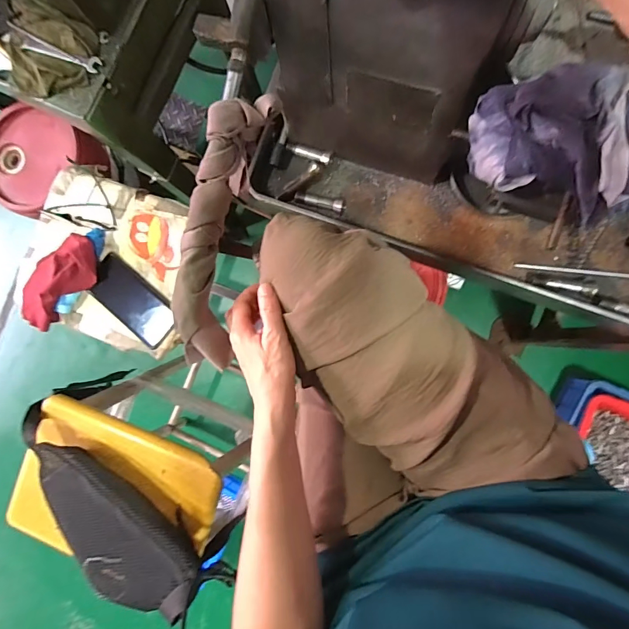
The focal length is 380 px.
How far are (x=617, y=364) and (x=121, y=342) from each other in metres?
1.288

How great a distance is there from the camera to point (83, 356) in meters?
1.497

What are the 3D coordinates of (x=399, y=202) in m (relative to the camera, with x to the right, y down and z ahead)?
(0.125, -0.164, 0.556)

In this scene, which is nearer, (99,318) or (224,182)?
(224,182)

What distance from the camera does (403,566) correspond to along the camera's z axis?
0.291 meters

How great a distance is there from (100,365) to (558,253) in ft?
5.128

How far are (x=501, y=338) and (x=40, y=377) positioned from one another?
5.538 feet

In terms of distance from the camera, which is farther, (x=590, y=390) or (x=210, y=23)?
(x=590, y=390)

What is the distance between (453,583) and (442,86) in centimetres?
41.8

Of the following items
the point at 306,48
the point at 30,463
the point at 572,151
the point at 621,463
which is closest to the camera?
the point at 572,151

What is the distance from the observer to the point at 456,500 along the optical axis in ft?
1.064

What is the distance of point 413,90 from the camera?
0.391 m

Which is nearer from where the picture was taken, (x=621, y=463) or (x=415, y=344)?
(x=415, y=344)

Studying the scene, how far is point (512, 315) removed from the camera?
3.813 ft

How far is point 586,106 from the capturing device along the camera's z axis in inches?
11.66

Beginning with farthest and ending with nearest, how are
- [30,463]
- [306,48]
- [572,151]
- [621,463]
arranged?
1. [621,463]
2. [30,463]
3. [306,48]
4. [572,151]

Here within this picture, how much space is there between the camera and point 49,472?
557 millimetres

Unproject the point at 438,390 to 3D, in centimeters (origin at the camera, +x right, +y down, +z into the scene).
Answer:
(10.7, 6.6, 32.8)

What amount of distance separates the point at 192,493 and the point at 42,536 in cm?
25.5

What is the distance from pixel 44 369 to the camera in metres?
1.490

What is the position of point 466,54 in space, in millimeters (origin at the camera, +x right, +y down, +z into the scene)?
(132, -226, 330)

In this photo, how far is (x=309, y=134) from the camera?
1.805 ft

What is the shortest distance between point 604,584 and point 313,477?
0.244 meters
